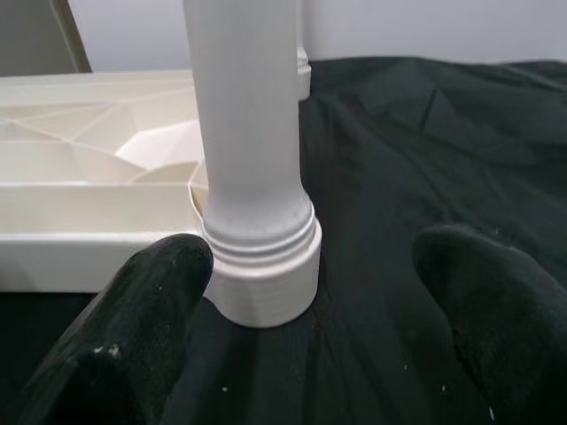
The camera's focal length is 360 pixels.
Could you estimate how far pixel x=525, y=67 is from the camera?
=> 16.8 inches.
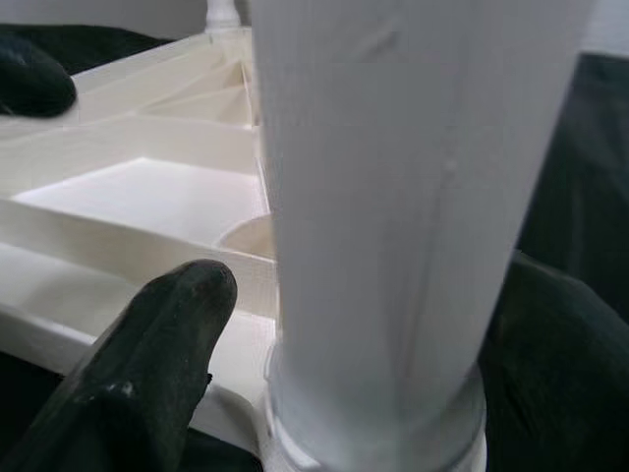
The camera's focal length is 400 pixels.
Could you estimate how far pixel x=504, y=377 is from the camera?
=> 3.0 inches.
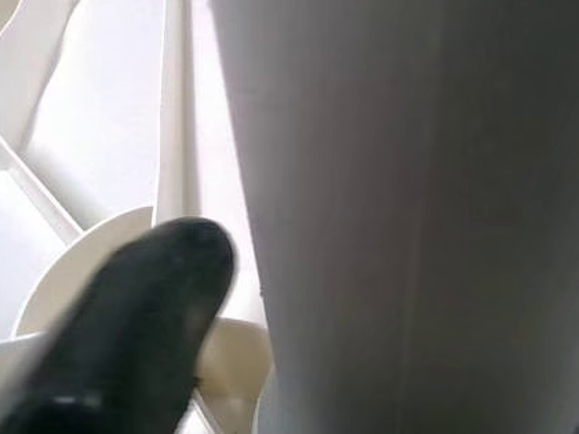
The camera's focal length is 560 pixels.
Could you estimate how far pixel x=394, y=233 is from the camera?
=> 2.0 inches.
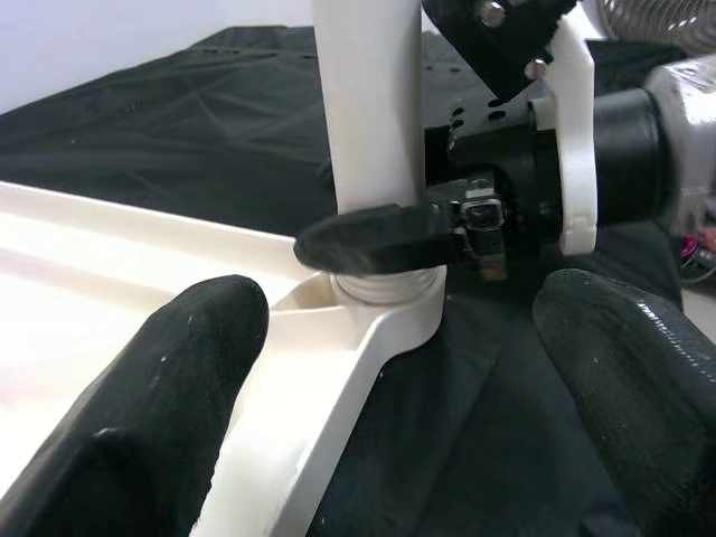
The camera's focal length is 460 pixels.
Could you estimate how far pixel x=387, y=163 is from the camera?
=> 6.6 inches.
